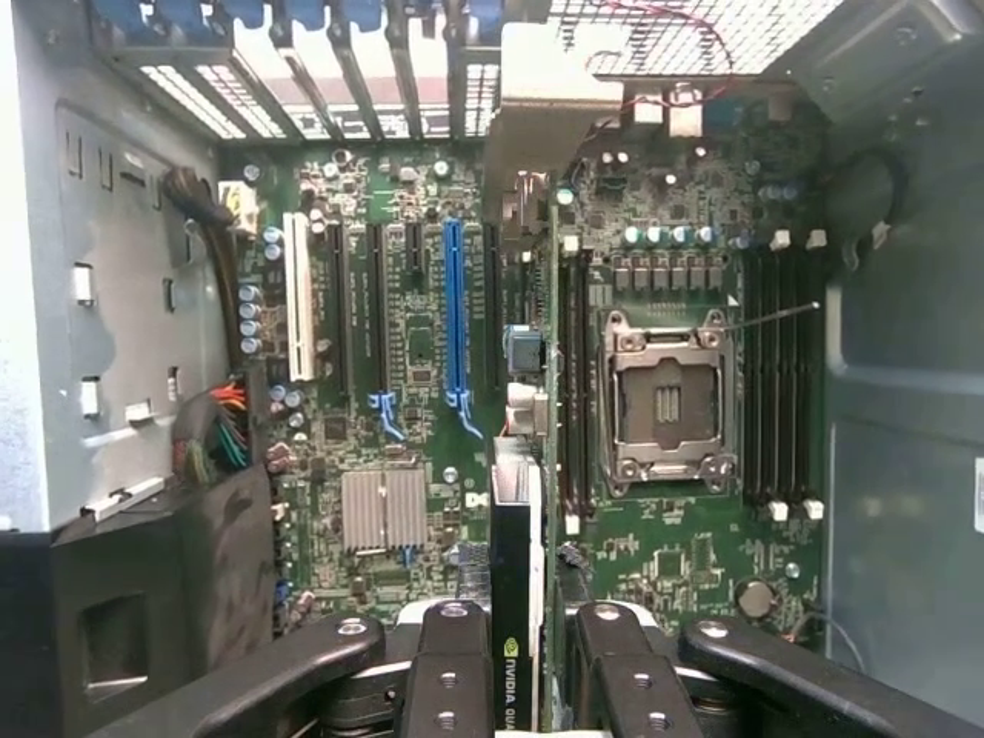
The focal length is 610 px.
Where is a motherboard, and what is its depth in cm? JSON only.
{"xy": [405, 334], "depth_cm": 32.8}
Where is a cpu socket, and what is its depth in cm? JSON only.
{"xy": [668, 377], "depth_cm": 33.4}
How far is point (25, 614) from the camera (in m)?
0.181
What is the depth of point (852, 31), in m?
0.238
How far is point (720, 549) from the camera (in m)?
0.344
